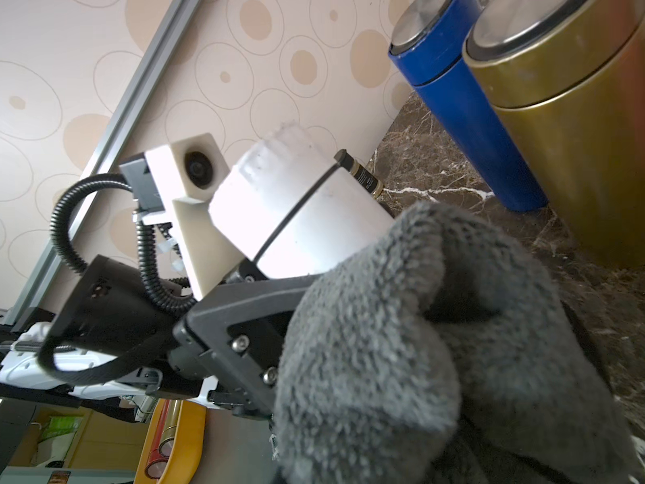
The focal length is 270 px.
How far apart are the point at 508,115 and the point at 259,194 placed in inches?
5.35

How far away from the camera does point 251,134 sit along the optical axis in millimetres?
573

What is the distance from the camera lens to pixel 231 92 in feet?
1.759

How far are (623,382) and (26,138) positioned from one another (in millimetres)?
798

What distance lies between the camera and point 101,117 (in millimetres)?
487

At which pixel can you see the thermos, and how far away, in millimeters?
(479, 133), 225 millimeters

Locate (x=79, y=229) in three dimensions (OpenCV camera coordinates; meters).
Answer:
(-0.450, -0.022, 0.526)

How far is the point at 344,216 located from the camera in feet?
0.375

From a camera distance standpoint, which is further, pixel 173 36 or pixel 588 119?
pixel 173 36

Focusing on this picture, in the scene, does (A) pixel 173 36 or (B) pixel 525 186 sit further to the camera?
(A) pixel 173 36

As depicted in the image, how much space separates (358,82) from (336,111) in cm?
7.8

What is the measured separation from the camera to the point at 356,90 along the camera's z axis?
613 mm

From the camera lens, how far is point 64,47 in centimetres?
44.3

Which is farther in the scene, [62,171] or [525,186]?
[62,171]

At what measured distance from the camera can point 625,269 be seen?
0.211m

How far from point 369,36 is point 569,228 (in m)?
0.562

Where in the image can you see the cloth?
(410, 334)

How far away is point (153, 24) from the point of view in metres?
0.465

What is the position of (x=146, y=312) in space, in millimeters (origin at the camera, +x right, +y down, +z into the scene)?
(-119, 45, 190)
